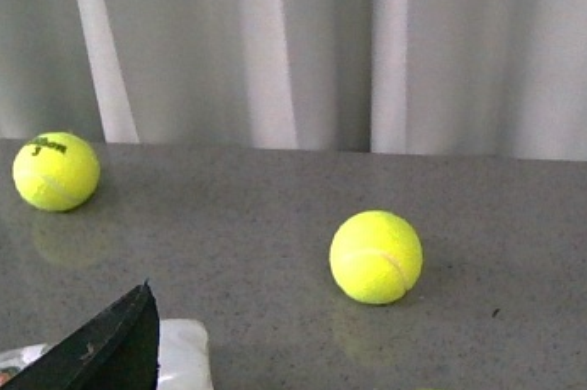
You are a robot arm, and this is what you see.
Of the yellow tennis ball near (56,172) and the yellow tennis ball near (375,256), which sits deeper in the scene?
The yellow tennis ball near (56,172).
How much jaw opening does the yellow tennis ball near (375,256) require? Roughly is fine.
7 cm.
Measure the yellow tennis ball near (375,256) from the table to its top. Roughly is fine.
6 cm.
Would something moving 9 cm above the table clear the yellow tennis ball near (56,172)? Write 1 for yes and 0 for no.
1
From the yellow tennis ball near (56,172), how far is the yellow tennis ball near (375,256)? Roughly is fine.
30 cm.
